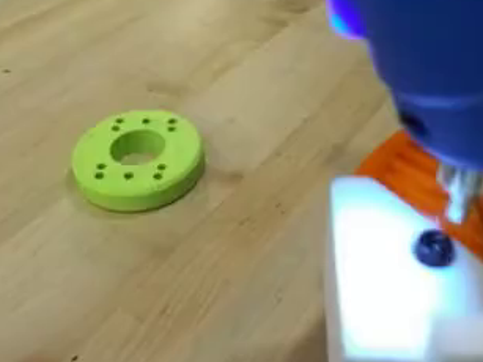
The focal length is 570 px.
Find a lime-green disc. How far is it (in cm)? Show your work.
Pixel: (137, 155)
Edges: (73, 161), (202, 161)
Size in the image = 202 - 73 = 129 px
Physical size ≈ 8.7 cm
Distance = focal length · physical size / size in the image = 570 · 8.7 / 129 = 38.4 cm
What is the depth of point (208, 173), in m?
0.410
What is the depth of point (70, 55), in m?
0.527
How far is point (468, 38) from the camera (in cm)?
10.1
